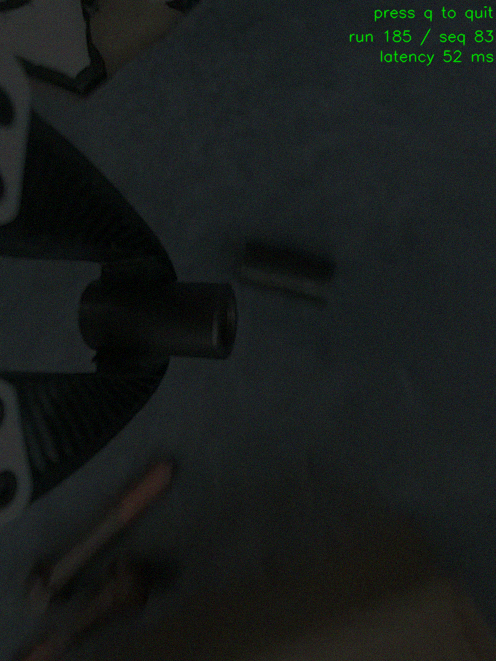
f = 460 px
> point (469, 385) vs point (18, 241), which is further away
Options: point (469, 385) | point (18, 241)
point (469, 385)
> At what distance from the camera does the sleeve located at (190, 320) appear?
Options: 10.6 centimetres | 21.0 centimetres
10.6 centimetres
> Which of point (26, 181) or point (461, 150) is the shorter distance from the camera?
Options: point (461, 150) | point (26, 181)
point (26, 181)
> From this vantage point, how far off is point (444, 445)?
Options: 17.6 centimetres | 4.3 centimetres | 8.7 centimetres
17.6 centimetres
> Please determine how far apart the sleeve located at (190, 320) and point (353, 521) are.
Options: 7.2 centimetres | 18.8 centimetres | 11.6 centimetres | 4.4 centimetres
11.6 centimetres
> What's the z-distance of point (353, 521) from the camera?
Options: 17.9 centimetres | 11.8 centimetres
17.9 centimetres
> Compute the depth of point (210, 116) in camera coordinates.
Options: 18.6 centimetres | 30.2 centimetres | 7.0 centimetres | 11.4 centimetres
18.6 centimetres
